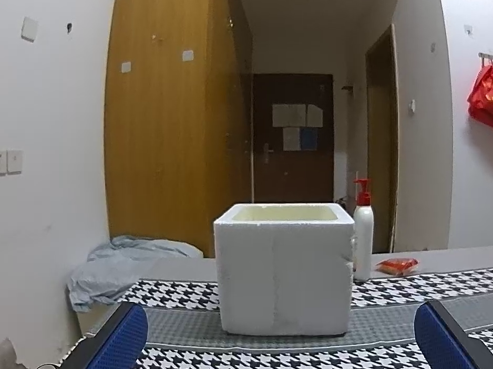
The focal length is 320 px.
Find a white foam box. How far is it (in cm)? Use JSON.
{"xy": [284, 259], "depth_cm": 40.7}
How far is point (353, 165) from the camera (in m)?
3.744
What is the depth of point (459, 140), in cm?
147.0
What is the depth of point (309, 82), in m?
3.973
